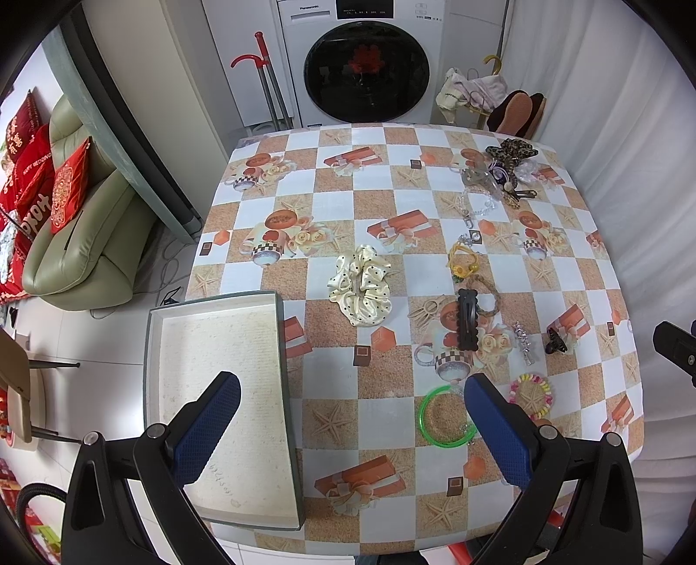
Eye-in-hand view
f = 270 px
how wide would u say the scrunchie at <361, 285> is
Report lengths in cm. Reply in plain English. The scrunchie at <361, 285> is roughly 7.4cm across.
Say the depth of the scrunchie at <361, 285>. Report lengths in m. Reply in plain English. The scrunchie at <361, 285> has a depth from the camera of 0.324m.
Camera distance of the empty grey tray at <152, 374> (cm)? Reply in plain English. The empty grey tray at <152, 374> sits 29.2cm from the camera.
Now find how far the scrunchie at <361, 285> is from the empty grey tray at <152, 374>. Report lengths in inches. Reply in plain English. Straight-line distance, the empty grey tray at <152, 374> to the scrunchie at <361, 285>: 12.6in.
